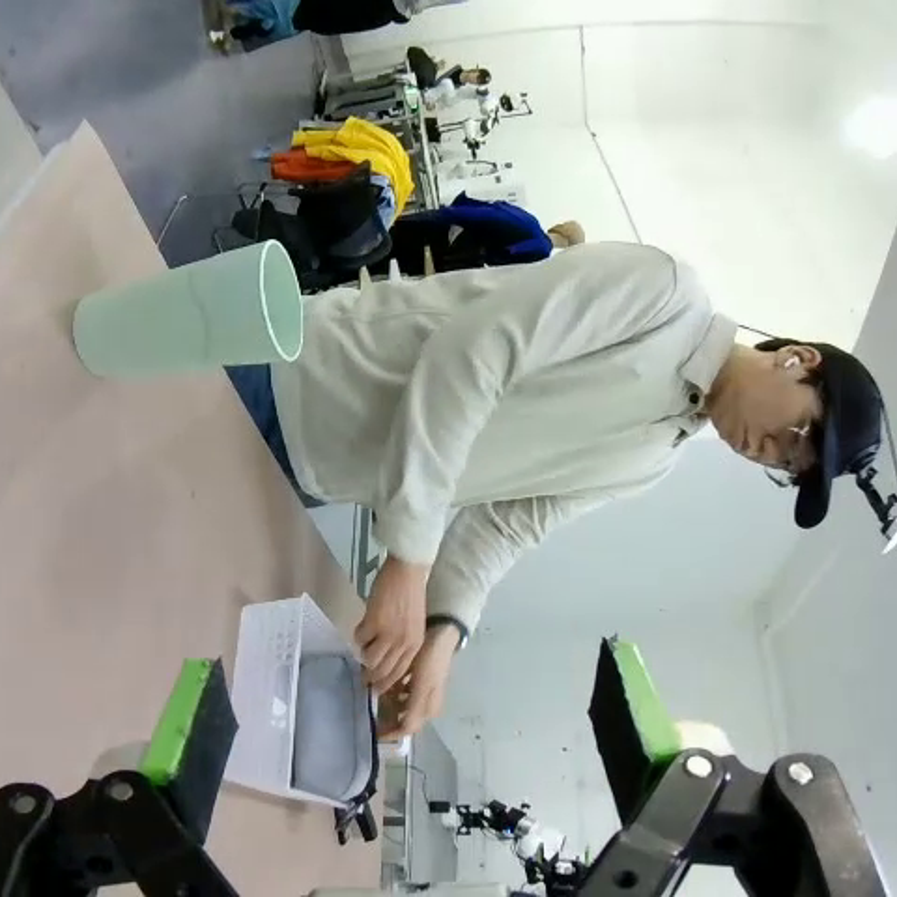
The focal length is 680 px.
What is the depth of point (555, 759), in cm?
336.3
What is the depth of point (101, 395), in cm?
50.5
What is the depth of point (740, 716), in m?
3.151
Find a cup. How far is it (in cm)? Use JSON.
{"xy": [189, 314], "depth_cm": 44.1}
